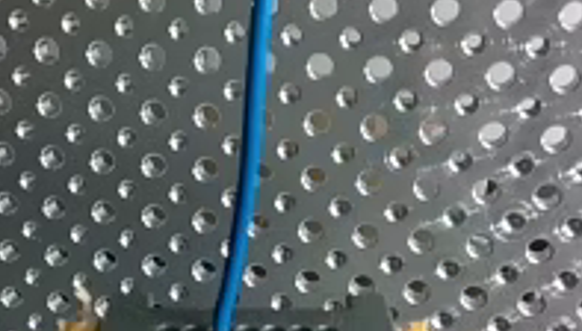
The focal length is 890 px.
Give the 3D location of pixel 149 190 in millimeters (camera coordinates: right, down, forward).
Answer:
(-53, 9, 332)

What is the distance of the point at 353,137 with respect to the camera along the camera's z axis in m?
0.32

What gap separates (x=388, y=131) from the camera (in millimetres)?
315

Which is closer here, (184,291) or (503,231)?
(503,231)

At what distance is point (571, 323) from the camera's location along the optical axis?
1.063 ft

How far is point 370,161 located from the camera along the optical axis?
318mm

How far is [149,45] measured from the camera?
12.52 inches

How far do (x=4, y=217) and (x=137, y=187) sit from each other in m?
0.06

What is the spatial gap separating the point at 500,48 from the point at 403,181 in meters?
0.06

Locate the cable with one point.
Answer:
[252,101]

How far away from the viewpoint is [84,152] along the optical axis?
33.2 cm

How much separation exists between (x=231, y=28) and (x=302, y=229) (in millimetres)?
77

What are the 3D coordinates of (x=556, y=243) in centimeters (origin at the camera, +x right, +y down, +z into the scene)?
(9.3, 2.8, 31.7)

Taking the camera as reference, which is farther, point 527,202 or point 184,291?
point 184,291

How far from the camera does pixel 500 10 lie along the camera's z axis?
299mm

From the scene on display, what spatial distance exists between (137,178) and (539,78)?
0.15 metres

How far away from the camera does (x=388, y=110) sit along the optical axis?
1.025ft

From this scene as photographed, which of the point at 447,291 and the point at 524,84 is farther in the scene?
the point at 447,291
